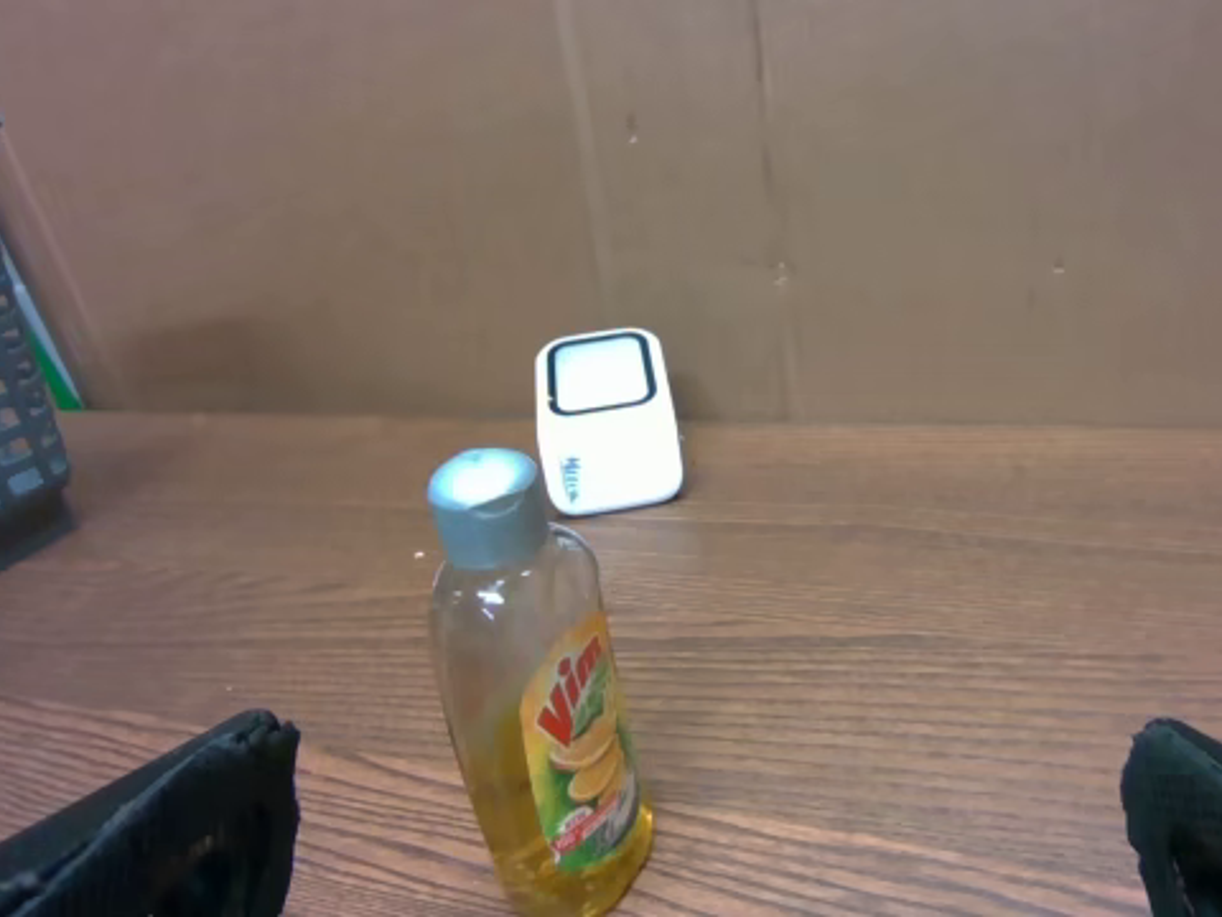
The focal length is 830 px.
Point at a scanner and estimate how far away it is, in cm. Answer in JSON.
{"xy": [607, 421], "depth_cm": 53.4}
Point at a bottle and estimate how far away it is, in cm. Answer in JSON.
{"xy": [543, 689], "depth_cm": 24.3}
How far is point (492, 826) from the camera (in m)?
0.266
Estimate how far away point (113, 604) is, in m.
0.506
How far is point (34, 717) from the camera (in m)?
0.414
